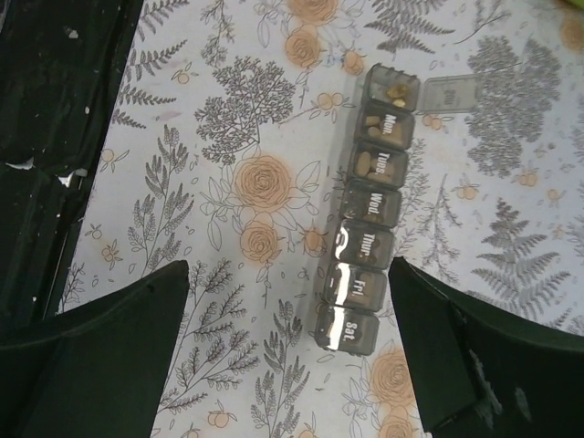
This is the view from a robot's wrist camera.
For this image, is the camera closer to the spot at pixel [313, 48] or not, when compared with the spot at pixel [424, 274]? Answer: No.
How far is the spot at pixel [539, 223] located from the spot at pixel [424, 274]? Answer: 23.2 cm.
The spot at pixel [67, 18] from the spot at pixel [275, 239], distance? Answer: 20.3 cm.
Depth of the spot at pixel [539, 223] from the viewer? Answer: 29.4 cm.
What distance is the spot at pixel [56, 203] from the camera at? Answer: 22.7 cm.
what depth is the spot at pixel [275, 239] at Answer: 25.1 cm.
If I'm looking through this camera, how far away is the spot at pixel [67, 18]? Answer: 23.6 cm.
